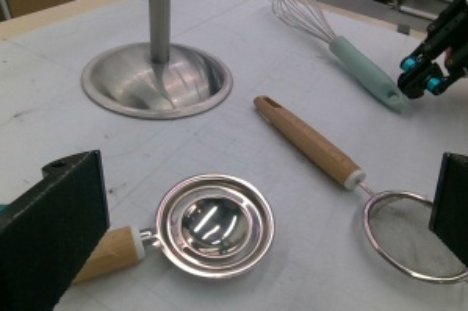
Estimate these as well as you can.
Question: Do you know how wide the wooden handle is in mm?
Answer: 20

Question: So how far away from us is the small steel slotted spoon in this picture in mm?
Answer: 201

Question: need distance the small steel slotted spoon at (216, 225) to the wooden handle at (306, 142)
I need it in mm.
Answer: 110

